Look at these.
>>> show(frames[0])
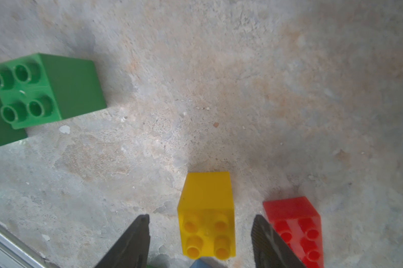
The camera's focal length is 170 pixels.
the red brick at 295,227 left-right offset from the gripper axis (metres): right: 0.062
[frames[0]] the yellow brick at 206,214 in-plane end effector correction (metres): right: 0.003; up: 0.006
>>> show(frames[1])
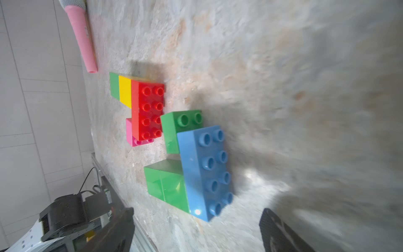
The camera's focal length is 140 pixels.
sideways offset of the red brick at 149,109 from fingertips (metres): left: 0.054
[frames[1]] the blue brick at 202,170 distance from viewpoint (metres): 0.097
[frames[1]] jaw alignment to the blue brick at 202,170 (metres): right: 0.004; up: 0.023
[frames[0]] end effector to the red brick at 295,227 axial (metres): 0.011
